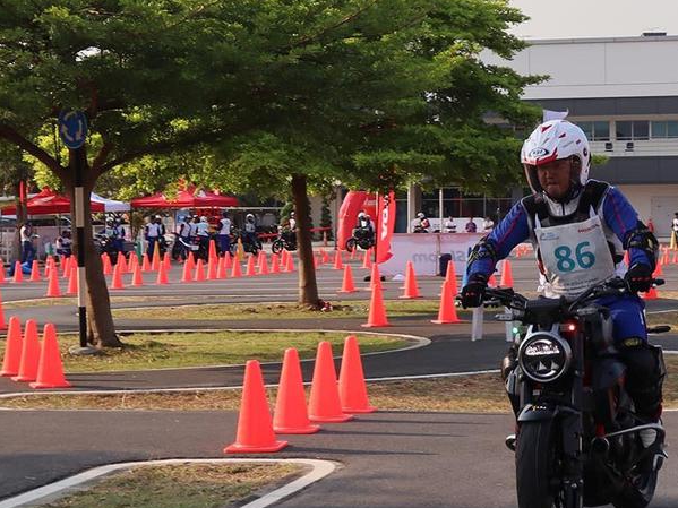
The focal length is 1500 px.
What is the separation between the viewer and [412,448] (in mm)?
10472

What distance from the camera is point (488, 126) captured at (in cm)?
2614

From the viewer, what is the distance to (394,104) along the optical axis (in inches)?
771

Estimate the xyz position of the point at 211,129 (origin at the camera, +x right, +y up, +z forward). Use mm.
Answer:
(-1630, 1587, 19038)

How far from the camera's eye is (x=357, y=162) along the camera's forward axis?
2429cm

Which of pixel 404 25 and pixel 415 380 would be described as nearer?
pixel 415 380

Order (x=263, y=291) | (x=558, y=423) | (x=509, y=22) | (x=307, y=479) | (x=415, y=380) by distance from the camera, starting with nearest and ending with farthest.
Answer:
(x=558, y=423) → (x=307, y=479) → (x=415, y=380) → (x=509, y=22) → (x=263, y=291)

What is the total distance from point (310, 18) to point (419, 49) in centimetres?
805

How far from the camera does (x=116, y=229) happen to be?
53.9 m

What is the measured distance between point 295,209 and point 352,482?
59.1 ft

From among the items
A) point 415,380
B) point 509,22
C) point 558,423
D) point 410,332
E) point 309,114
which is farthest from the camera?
point 509,22

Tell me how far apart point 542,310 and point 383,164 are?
18124 millimetres

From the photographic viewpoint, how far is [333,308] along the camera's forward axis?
26350mm

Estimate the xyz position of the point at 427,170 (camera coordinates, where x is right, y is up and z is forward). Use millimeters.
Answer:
(1461, 1390, 24972)

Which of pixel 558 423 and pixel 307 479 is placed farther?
pixel 307 479

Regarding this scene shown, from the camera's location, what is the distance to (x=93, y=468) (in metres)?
9.88

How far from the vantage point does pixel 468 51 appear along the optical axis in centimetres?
2646

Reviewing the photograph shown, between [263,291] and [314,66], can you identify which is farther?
[263,291]

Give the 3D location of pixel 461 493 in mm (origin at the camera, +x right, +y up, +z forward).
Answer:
(699, -1374, 8604)

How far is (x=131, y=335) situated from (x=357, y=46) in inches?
222

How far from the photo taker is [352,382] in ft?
41.4

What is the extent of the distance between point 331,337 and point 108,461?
10.7 metres

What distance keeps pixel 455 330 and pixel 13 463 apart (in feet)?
39.3
